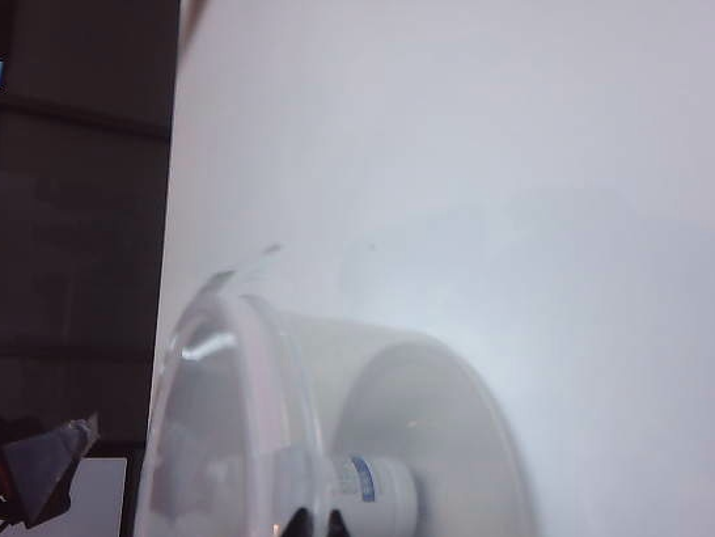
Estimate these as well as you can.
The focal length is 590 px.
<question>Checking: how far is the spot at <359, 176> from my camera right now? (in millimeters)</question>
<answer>290mm</answer>
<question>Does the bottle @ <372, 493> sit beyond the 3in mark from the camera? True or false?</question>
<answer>true</answer>
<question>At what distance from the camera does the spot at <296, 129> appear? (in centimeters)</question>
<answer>38.2cm</answer>
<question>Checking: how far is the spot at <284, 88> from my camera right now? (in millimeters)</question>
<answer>413mm</answer>
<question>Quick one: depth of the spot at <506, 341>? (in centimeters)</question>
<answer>18.3cm</answer>
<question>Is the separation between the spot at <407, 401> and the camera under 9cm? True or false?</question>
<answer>false</answer>
